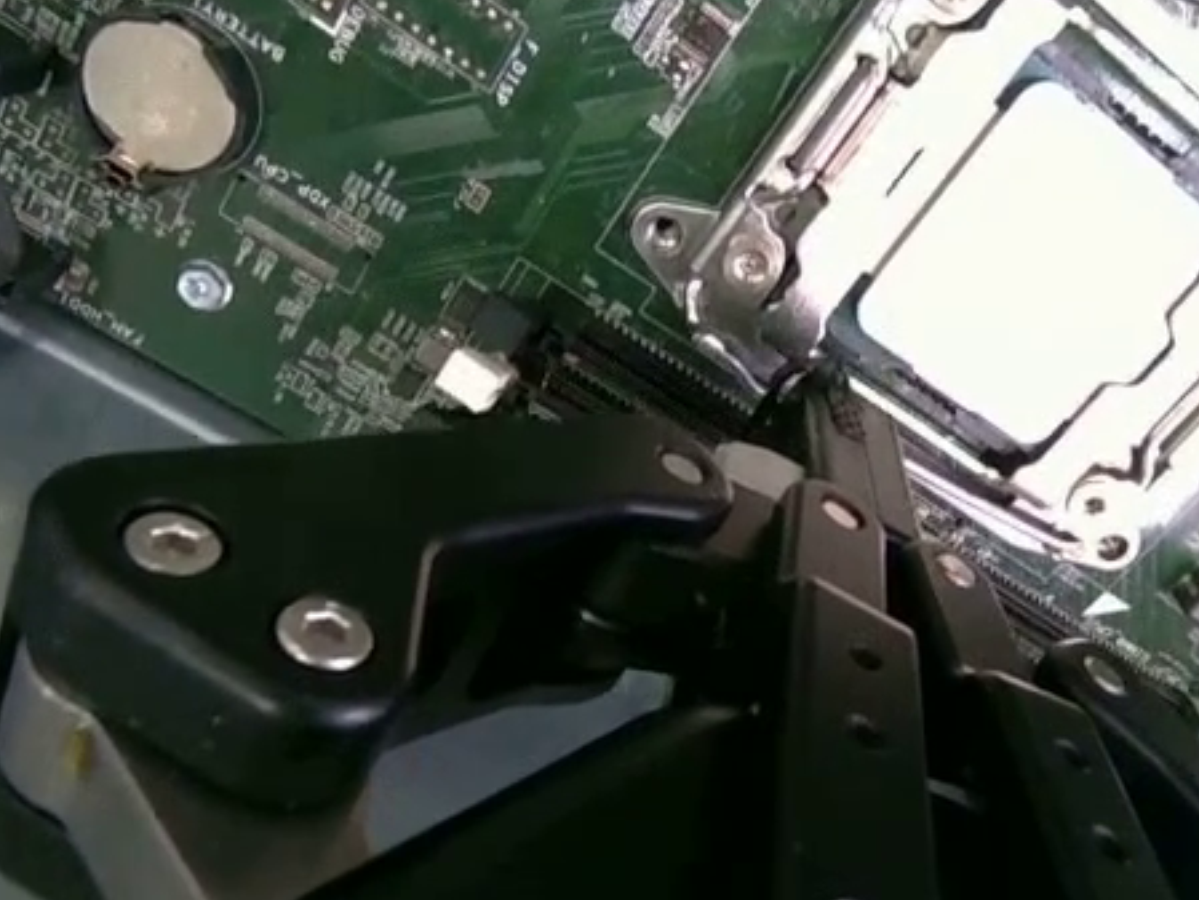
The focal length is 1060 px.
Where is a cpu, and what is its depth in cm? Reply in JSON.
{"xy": [1040, 241], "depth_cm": 15.4}
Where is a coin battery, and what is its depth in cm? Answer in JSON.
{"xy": [161, 94], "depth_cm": 14.3}
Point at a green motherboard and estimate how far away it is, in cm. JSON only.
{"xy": [516, 38], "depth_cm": 14.7}
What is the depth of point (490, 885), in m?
0.066
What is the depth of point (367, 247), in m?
0.160
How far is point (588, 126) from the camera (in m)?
0.153
